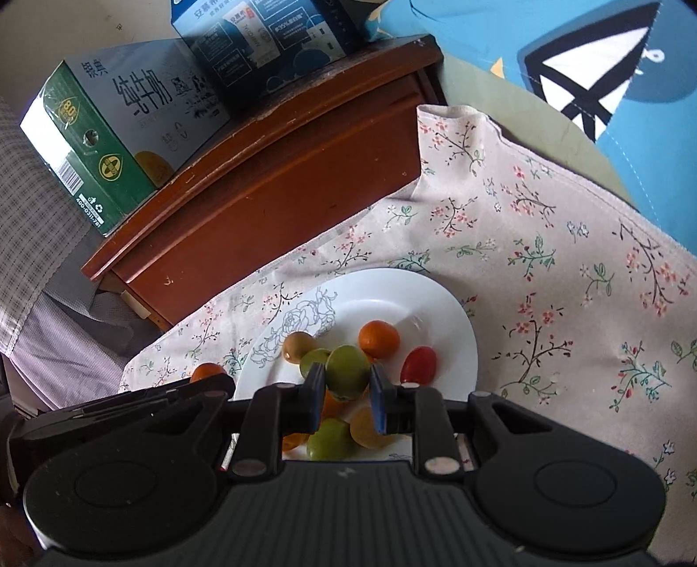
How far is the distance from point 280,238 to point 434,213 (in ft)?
0.579

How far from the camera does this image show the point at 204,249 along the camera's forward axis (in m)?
0.363

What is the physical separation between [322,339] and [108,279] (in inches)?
21.23

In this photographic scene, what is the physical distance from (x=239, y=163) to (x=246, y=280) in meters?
0.153

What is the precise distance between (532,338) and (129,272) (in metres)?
0.446

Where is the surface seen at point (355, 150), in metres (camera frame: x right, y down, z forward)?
(0.007, -0.138, 0.322)

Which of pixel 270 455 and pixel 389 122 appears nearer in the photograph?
pixel 270 455

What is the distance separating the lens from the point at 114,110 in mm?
244

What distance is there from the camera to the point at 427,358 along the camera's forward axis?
0.205 metres

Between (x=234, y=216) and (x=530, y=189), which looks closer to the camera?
(x=530, y=189)

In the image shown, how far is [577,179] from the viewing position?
14.6cm

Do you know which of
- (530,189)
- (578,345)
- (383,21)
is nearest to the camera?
(578,345)

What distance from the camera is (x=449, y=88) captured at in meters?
0.280

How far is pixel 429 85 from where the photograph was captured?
289 mm

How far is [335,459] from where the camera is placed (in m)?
0.185

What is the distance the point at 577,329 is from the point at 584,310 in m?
0.016

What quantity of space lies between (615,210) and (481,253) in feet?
0.443

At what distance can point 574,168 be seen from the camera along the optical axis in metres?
0.154

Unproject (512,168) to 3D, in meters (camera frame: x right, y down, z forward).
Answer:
(0.120, -0.085, 0.209)

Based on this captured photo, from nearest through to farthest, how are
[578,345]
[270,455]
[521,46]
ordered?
[270,455], [521,46], [578,345]

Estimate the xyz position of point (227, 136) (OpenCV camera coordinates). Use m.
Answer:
(-0.118, -0.145, 0.284)

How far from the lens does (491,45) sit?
16.2cm

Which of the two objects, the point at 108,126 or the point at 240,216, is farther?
the point at 240,216
